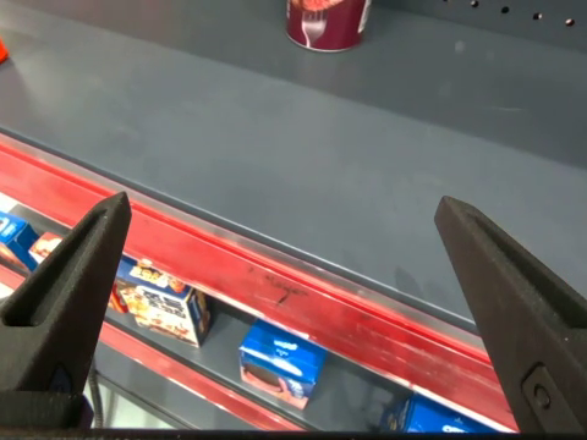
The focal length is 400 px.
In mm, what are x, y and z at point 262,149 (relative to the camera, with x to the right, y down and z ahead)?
(-24, -52, 298)

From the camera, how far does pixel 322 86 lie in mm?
348

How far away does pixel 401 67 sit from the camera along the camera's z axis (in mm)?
375

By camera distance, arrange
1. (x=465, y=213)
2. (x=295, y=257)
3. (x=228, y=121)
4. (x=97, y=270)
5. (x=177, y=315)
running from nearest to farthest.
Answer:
(x=97, y=270) → (x=465, y=213) → (x=295, y=257) → (x=228, y=121) → (x=177, y=315)

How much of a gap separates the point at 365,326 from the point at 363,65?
241mm

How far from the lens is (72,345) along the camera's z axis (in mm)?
80

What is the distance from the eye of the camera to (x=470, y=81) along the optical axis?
37.4 cm

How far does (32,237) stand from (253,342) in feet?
1.413

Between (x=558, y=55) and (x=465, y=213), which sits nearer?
(x=465, y=213)

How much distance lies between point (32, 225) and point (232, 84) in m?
0.503

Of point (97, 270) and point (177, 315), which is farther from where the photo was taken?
point (177, 315)

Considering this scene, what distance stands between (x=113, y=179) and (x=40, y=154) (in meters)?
0.059

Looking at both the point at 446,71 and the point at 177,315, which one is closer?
the point at 446,71

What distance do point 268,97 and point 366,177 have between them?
0.110 m

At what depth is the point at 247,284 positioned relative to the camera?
27.0 centimetres

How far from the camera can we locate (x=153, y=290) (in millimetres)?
479

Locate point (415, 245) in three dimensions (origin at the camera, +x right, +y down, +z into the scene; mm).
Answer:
(77, 16, 265)

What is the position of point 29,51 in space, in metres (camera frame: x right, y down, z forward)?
(-0.237, -0.151, 0.337)

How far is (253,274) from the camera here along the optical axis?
26.4cm

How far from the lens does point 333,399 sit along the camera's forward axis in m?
0.542

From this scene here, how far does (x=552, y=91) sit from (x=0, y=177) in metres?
0.473

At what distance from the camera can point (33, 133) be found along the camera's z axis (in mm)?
279

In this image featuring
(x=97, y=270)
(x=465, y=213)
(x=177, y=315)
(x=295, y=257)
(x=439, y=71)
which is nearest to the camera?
(x=97, y=270)
